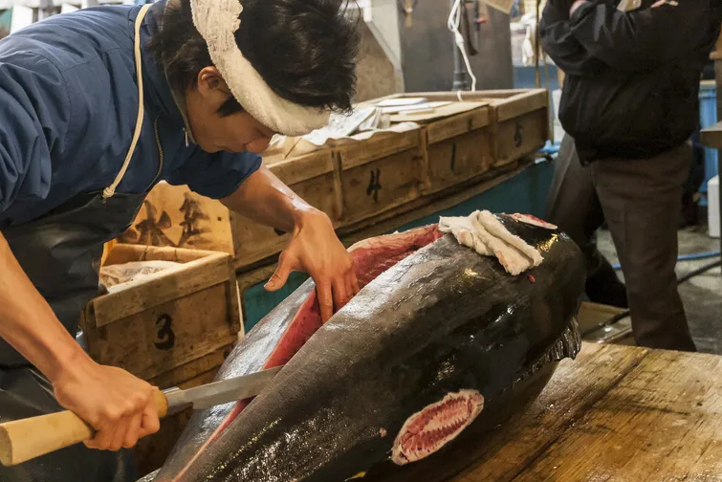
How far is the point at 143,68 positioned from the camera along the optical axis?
6.48 feet

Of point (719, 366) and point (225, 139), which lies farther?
point (719, 366)

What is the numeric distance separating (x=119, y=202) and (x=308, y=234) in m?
0.43

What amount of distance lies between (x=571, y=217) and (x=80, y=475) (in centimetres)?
321

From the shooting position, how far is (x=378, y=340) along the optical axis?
176 centimetres

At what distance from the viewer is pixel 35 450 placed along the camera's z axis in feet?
4.48

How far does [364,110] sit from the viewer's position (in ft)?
14.4

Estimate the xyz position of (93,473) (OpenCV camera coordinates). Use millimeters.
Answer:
(-594, 516, 2145)

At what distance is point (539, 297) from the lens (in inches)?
80.0

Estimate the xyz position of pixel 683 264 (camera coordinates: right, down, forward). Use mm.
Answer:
(2132, 158, 6646)

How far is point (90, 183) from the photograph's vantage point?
1987mm

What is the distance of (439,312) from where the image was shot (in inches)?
72.9

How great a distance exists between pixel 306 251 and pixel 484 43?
15.7ft

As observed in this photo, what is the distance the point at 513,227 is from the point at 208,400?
0.88 meters

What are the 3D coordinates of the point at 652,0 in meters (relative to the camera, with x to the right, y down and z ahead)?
(1.12, -0.92, 3.90)

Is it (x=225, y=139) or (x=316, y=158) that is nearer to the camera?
(x=225, y=139)

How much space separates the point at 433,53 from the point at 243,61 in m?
4.71

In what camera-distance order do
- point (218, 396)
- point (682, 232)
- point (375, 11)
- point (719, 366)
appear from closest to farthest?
point (218, 396) < point (719, 366) < point (375, 11) < point (682, 232)

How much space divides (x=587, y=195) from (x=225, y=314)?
2.37 metres

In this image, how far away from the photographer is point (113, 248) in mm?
3219

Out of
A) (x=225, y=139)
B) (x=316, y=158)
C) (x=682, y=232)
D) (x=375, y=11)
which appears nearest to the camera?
(x=225, y=139)

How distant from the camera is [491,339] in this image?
1879 millimetres

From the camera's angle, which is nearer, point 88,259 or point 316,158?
point 88,259
